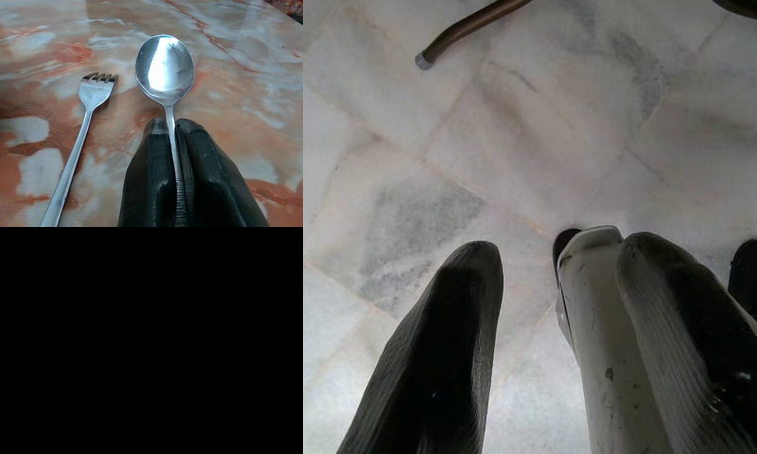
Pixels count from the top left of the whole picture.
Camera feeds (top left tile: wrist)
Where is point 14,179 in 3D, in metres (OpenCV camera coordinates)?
(-0.069, 0.034, 0.096)

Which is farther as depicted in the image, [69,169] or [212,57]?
[212,57]

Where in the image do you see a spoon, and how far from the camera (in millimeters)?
[165,70], 131 millimeters

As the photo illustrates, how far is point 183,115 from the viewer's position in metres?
0.133

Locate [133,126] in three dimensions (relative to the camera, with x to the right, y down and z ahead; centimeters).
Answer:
(-1.2, 1.0, 12.4)

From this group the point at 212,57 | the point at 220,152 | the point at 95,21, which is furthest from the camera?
the point at 95,21

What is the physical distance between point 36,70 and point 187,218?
0.545 feet

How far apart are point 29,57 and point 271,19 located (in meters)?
0.386

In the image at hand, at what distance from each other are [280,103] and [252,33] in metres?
0.165

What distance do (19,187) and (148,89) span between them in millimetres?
90

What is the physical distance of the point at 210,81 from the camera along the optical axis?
0.560 ft

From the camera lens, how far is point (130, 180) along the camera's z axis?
0.072 m

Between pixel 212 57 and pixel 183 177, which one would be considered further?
pixel 212 57

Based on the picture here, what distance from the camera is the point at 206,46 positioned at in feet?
0.756

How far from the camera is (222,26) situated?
28.9cm

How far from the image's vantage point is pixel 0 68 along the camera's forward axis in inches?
6.60

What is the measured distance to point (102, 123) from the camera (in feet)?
0.410

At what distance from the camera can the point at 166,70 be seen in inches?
5.16
